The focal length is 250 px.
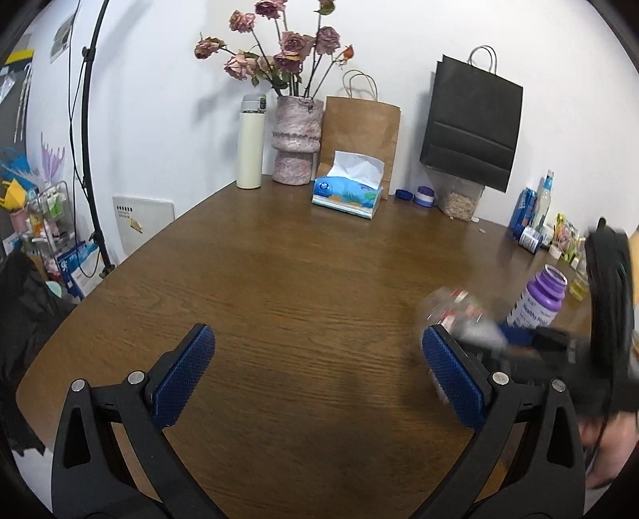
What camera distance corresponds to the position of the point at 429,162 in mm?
556

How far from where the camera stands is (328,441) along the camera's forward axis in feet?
0.46

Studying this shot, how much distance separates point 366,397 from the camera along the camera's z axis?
6.96 inches

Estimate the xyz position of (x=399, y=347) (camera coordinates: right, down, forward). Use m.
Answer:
(0.082, 0.094, 0.226)

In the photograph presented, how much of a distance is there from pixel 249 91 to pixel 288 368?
759 mm

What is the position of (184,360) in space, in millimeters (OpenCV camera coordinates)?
(-50, 40, 77)

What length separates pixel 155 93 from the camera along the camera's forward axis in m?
0.62

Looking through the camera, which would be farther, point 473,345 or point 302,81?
point 302,81

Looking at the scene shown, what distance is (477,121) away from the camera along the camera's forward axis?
0.46 m

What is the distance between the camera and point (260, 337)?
0.22 meters

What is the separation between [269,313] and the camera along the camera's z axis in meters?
0.25

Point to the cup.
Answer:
(451, 308)

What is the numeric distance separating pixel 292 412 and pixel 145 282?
23.0 cm

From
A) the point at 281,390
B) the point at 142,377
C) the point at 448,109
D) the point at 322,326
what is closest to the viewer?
the point at 142,377

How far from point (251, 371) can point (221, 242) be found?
22.4 centimetres

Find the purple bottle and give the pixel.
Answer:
[539,300]

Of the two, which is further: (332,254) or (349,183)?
(349,183)

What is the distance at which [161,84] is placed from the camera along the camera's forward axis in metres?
0.60

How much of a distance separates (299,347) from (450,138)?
59.5 centimetres
